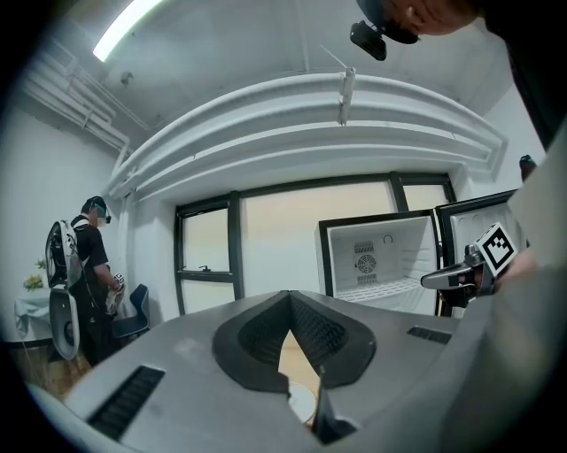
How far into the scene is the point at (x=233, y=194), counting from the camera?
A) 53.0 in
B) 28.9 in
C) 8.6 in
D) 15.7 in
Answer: A
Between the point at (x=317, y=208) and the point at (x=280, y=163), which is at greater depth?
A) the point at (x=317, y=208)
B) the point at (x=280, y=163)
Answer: A
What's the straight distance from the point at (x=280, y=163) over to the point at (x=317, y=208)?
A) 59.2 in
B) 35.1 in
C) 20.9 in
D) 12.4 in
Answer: C
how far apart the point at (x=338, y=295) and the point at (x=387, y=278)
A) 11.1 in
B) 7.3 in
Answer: A
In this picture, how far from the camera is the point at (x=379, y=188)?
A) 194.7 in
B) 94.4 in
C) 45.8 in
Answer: C
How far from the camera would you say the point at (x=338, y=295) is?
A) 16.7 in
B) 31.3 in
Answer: A
